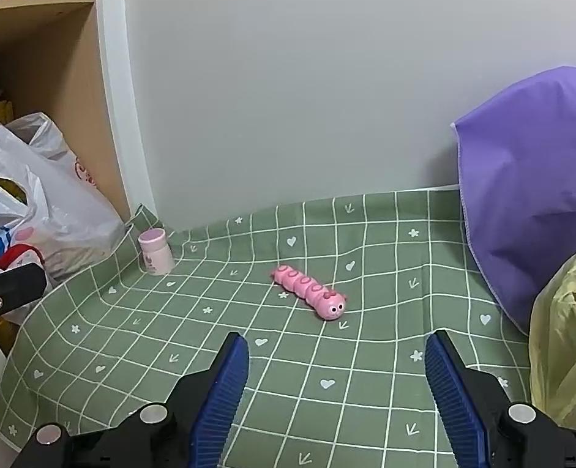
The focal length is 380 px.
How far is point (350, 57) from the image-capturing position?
18.98 inches

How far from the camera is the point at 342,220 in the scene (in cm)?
56.5

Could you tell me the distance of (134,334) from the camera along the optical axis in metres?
0.486

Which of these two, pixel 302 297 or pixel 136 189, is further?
pixel 136 189

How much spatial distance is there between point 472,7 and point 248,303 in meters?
0.512

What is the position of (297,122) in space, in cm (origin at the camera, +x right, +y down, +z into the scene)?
(1.1, -16.5, 54.8)

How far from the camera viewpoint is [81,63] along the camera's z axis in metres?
0.546

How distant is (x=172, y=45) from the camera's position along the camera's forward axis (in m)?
0.548

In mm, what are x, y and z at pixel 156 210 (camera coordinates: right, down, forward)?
(-255, -47, 703)

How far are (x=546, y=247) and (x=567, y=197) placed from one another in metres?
0.069

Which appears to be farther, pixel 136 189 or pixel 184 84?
pixel 136 189

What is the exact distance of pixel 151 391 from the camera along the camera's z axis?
1.277ft

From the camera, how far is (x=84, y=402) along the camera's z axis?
375 mm

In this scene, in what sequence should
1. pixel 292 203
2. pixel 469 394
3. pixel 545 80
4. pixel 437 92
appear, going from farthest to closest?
pixel 292 203 > pixel 437 92 > pixel 545 80 > pixel 469 394

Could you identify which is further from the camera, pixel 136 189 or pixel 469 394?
pixel 136 189

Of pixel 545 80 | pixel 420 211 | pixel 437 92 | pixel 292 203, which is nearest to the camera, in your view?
pixel 545 80

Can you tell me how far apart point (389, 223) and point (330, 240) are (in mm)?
91

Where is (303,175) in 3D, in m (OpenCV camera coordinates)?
(0.023, -0.089, 0.582)

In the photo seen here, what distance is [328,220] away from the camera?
57.2cm

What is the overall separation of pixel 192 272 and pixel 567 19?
0.689 meters

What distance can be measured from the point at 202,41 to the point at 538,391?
62.9 centimetres

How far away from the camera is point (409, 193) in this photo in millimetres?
521

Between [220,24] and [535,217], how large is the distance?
1.706ft
